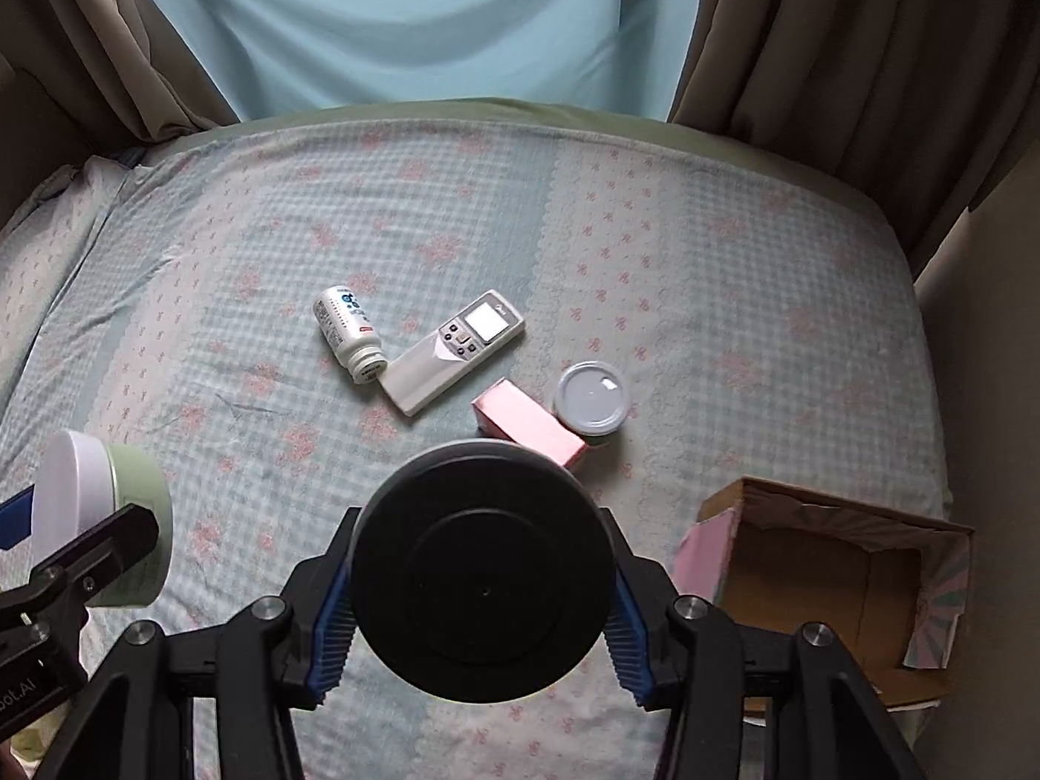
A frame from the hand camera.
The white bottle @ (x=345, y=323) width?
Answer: 1.9 inches
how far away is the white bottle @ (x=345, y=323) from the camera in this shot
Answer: 17.5 inches
